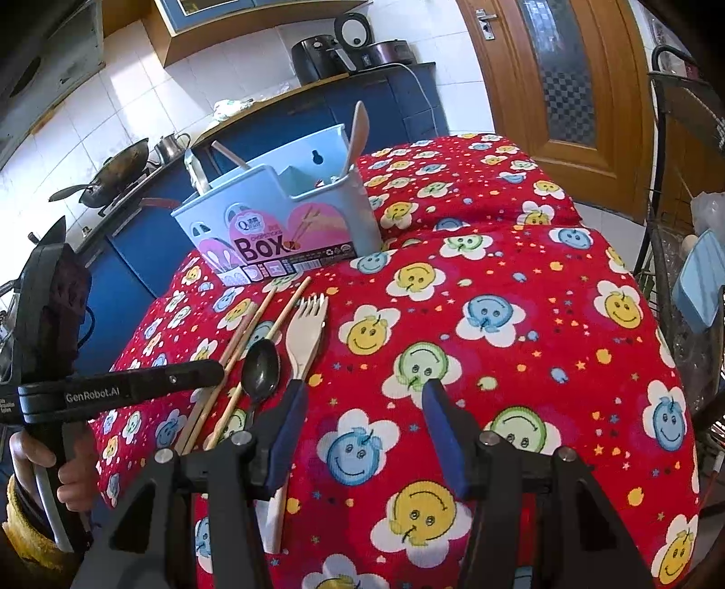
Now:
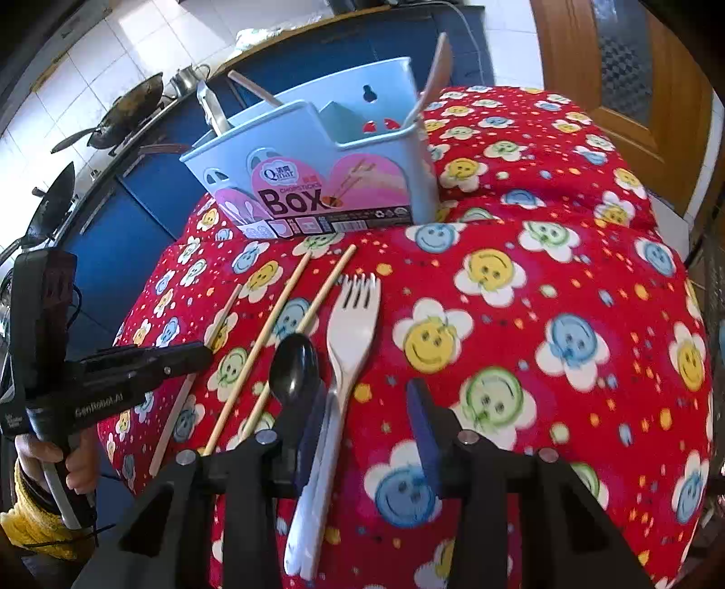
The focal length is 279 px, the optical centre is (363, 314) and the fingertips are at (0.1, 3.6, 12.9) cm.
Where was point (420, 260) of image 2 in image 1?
[360, 280]
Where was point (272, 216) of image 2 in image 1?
[245, 262]
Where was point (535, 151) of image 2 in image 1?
[460, 184]
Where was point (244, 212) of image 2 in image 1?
[222, 260]
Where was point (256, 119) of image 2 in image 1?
[230, 181]
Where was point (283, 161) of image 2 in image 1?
[252, 213]
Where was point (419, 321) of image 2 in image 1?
[358, 321]
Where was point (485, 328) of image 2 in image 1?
[410, 316]
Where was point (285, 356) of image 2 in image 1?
[253, 355]
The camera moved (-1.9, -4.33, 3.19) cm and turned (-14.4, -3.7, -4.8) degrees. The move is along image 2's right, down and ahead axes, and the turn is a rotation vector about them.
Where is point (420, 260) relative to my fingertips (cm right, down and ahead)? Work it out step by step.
Match in image 1: (360, 280)
Lens distortion: small
Corrected for the turn = (360, 280) rotated by (14.4, 3.7, 4.8) degrees = (385, 206)
Disparity in y = 206 - 260 = -54 px
Pixels from centre = 206 - 314 = -108 px
Depth = (focal length · move down - pixels from centre · move ahead) / disparity = (279 · (-4.33) - (-108) · 3.19) / (-54) = (-1208.07 - (-344.52)) / (-54) = -863.55 / (-54) = 16.0 cm
Right of the camera ≈ 3.4 cm
Down from the camera ≈ -3.2 cm
From the fingertips = (right, down, depth) - fingertips = (3.4, -3.2, 16.0) - (0.1, 3.6, 12.9) = (3.3, -6.8, 3.1) cm
Between the fingers? no
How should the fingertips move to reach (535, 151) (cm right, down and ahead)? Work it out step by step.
Match in image 1: (460, 184)
Lens distortion: too large to triangulate
Depth ≈ 17.9 cm
Right of the camera ≈ 15.2 cm
Down from the camera ≈ -14.4 cm
From the fingertips = (right, down, depth) - fingertips = (15.2, -14.4, 17.9) - (0.1, 3.6, 12.9) = (15.1, -18.0, 5.0) cm
Between the fingers? no
